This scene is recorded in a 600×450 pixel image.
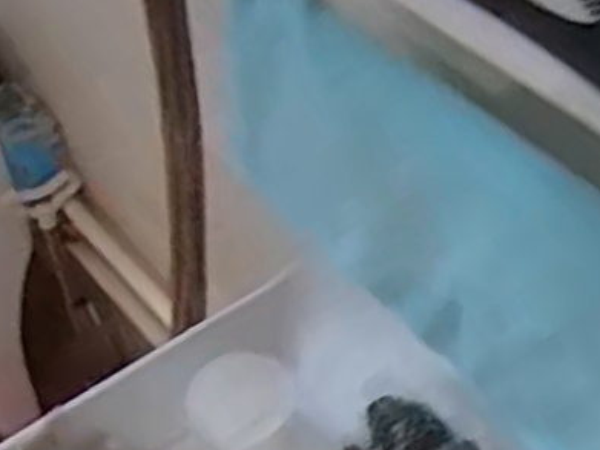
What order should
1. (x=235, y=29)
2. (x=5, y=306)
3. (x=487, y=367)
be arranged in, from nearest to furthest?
(x=487, y=367), (x=235, y=29), (x=5, y=306)

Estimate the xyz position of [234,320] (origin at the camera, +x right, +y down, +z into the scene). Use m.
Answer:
(-0.051, 0.074, 0.817)

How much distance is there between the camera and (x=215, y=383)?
2.429ft

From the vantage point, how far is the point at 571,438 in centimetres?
51.0

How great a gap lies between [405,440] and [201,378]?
149 mm

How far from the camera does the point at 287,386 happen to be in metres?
0.744

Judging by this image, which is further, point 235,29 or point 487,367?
point 235,29

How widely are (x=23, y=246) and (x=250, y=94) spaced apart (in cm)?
84.4

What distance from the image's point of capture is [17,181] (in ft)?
4.604

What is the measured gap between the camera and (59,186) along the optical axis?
1392 millimetres

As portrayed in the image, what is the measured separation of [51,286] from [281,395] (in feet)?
2.662

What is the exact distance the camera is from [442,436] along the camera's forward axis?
0.718 meters

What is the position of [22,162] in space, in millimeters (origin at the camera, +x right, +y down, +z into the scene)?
(-361, -82, 1394)

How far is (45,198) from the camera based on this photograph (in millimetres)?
1399

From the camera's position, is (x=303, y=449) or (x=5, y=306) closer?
(x=303, y=449)

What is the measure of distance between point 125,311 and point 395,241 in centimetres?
97.3

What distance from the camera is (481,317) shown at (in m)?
0.536

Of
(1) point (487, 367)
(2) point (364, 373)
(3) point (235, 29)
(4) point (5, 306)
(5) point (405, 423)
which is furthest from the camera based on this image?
(4) point (5, 306)

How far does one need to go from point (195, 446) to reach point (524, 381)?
0.298 m

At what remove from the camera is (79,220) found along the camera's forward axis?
142.2cm

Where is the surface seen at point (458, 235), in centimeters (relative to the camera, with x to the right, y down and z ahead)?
(8.2, 0.6, 53.6)

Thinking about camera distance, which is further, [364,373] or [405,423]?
[364,373]
